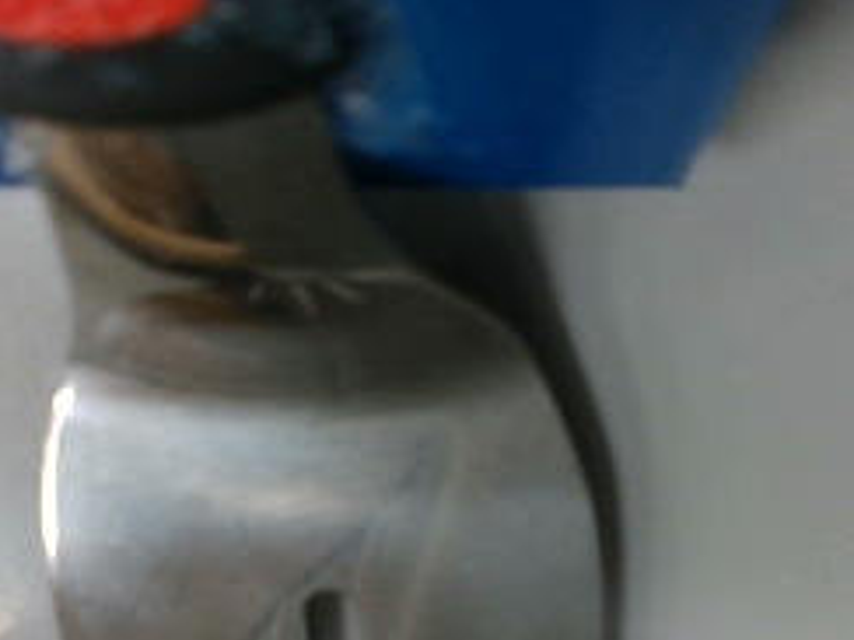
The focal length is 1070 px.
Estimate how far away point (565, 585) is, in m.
0.082
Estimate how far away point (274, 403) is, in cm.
7.6
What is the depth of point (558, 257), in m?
0.077
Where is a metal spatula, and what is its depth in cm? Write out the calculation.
Pixel: (320, 519)
Edge pixels: (47, 468), (575, 468)
Size in the image = 575 - 47 = 528 px
Real size: about 3.9 cm
Depth = focal length * real size / size in the image = 1070 * 3.9 / 528 = 7.9 cm
